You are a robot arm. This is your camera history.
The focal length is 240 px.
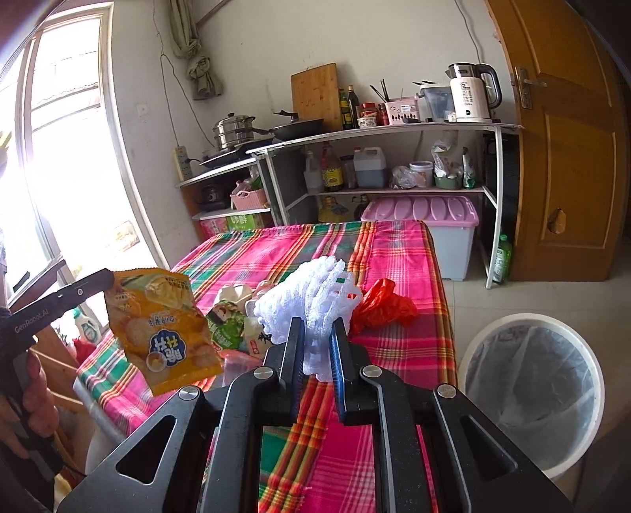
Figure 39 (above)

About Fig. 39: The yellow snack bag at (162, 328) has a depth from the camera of 19 centimetres.
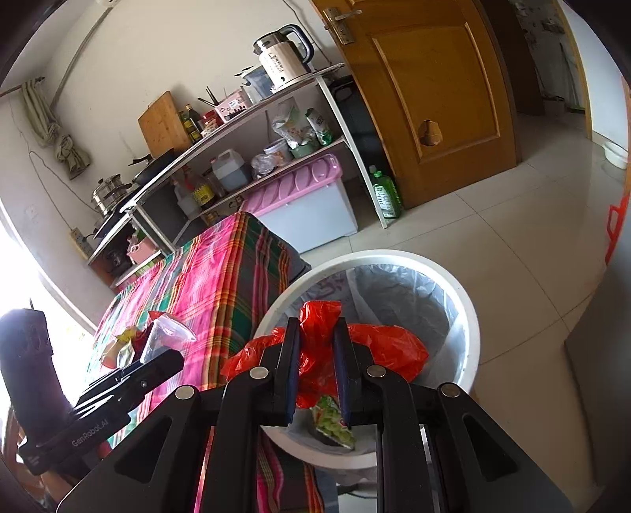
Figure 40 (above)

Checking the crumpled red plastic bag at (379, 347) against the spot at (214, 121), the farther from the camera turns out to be the spot at (214, 121).
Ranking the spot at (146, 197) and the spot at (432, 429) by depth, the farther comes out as the spot at (146, 197).
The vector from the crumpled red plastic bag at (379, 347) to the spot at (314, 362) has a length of 4 centimetres.
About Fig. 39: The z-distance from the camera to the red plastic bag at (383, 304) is 24 centimetres.
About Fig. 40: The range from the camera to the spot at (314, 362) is 12 centimetres.
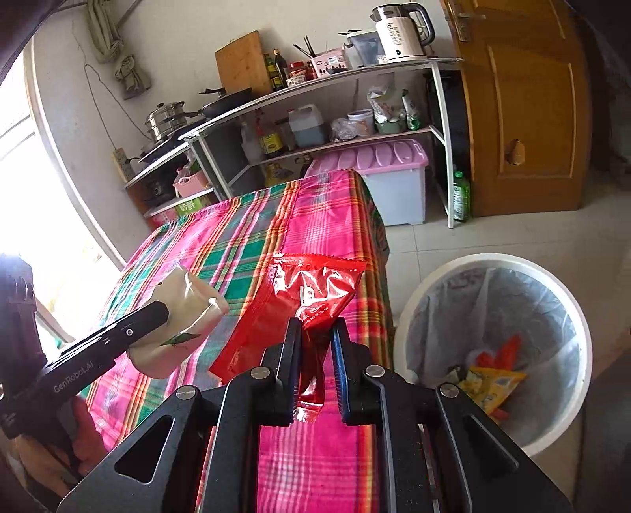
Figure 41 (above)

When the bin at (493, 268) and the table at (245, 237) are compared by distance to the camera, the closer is the bin.
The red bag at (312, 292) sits 13 centimetres from the camera.
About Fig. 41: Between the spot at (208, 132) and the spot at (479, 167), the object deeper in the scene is the spot at (208, 132).
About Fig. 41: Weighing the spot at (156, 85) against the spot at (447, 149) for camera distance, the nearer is the spot at (447, 149).
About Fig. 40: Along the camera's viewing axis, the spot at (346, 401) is 7 centimetres out.
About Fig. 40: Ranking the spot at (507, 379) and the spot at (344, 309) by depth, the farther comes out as the spot at (507, 379).
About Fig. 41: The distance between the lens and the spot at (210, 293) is 16 centimetres.
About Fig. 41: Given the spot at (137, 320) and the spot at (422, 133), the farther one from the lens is the spot at (422, 133).
